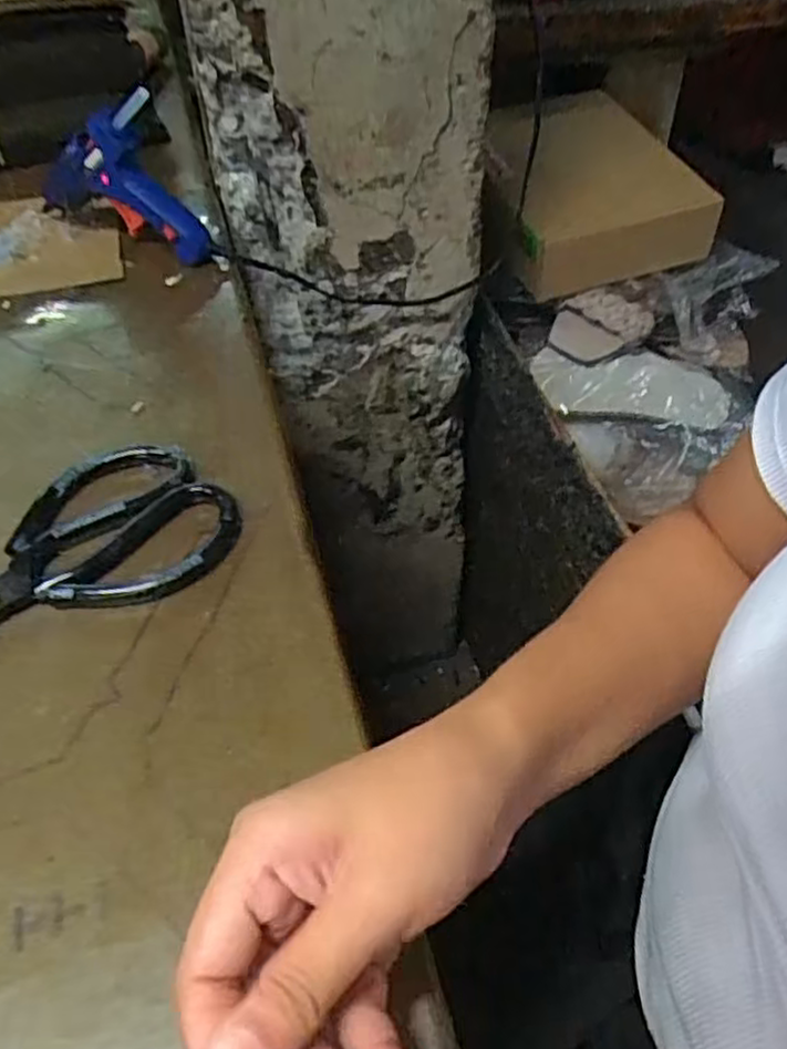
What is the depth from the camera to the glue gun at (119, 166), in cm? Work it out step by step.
Edge pixels: (134, 88), (210, 262)
Real size parallel to the image plane ≈ 13.3 cm
Size in pixels = √((210 − 134)² + (262 − 88)²) = 190 px
Focal length ≈ 770 px
Depth = focal length × real size / size in pixels = 770 × 13.3 / 190 = 53.9 cm
